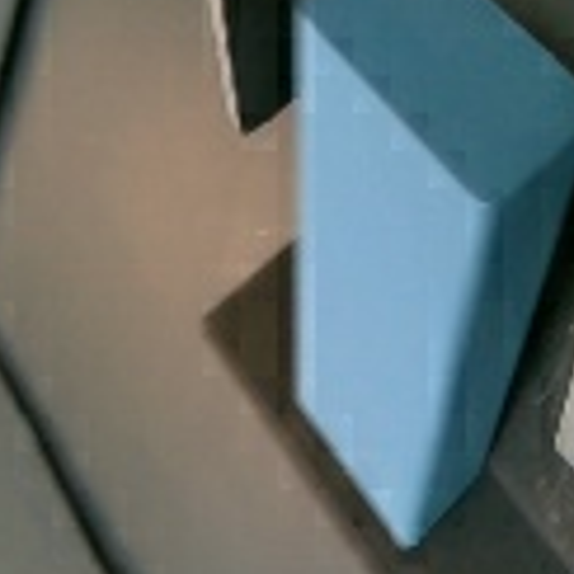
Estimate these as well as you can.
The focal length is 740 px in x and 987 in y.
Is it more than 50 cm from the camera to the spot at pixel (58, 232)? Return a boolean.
false
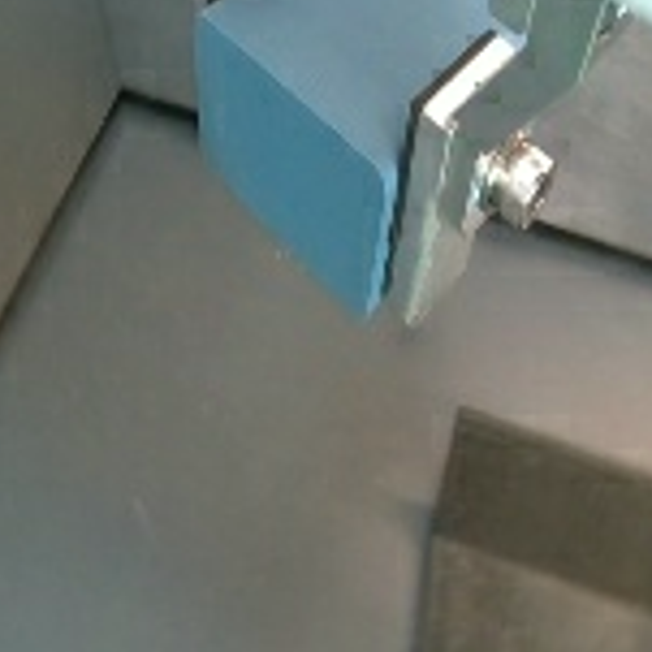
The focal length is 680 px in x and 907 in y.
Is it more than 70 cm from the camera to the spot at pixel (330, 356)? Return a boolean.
false
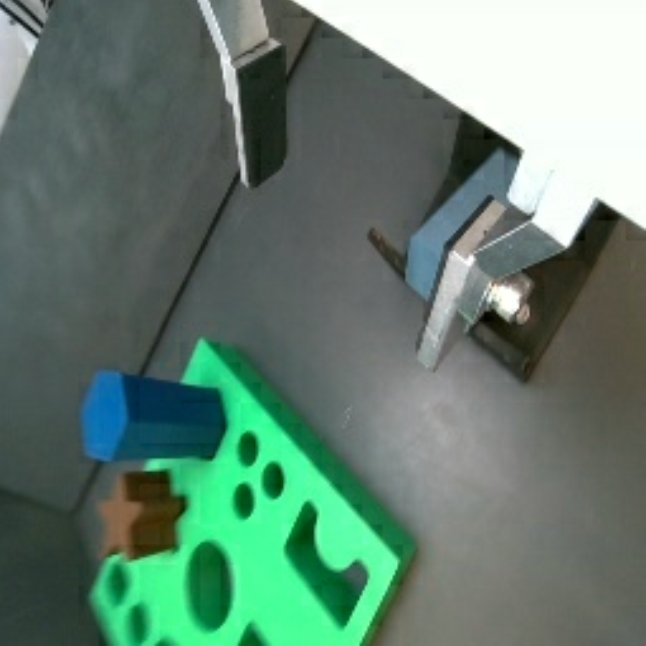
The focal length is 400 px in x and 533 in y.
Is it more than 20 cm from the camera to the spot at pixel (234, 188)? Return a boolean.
true
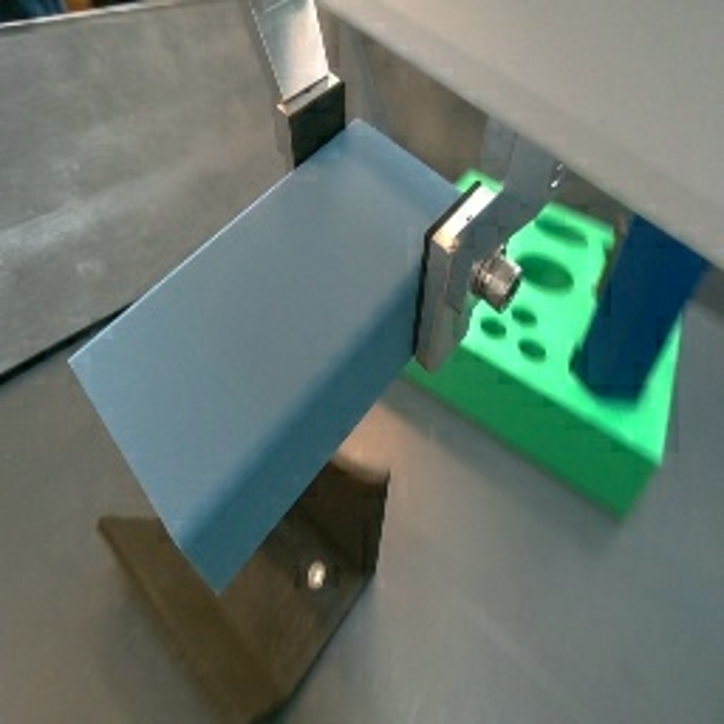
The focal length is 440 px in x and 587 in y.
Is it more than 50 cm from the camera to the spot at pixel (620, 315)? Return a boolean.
false
